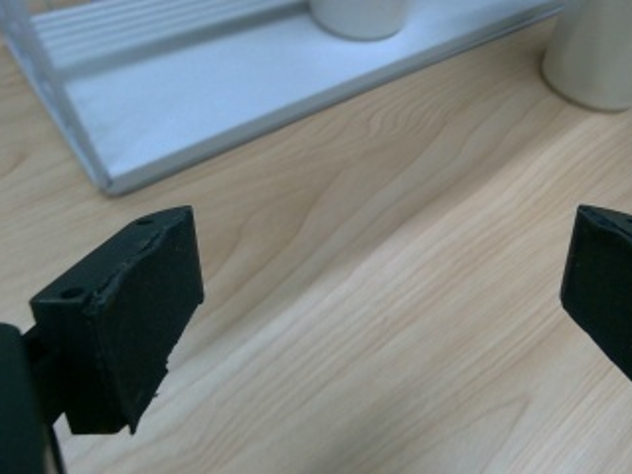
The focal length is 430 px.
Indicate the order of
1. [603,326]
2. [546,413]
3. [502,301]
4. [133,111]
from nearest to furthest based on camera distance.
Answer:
[603,326] → [546,413] → [502,301] → [133,111]

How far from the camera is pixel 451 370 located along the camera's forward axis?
0.544 ft

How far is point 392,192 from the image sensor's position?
0.22 m

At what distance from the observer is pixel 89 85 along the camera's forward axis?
0.24m

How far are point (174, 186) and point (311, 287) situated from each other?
0.283 feet

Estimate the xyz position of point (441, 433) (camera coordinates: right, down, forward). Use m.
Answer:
(0.046, 0.071, 0.152)

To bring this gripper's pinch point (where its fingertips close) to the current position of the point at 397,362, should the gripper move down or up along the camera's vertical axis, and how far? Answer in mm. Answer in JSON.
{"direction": "down", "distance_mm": 42}

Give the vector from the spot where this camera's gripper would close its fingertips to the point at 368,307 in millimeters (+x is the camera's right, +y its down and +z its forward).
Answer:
(3, 22, 68)

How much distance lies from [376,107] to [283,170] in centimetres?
7.9

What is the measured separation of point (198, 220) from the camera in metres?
0.20

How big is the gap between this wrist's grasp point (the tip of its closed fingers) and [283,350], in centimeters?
7.4

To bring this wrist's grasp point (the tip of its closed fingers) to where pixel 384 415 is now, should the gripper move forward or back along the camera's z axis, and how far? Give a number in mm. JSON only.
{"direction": "forward", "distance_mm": 43}

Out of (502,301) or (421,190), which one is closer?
(502,301)

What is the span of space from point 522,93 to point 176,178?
0.23 m

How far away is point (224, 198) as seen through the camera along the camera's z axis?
0.696 ft

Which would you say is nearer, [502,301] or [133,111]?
[502,301]

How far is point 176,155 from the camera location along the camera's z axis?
0.21m

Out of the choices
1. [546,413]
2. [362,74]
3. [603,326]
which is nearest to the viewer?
[603,326]

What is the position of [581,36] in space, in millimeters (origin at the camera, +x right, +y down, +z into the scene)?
(161, -122, 246)

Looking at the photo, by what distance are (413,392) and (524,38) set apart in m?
0.30

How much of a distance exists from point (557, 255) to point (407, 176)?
85 millimetres

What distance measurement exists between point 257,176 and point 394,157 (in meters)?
0.08

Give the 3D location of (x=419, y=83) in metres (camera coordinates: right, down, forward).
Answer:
(0.069, -0.102, 0.281)

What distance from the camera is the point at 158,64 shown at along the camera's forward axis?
251 mm

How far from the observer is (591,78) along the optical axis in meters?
0.25

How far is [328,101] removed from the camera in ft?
0.82

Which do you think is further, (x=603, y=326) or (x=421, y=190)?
(x=421, y=190)
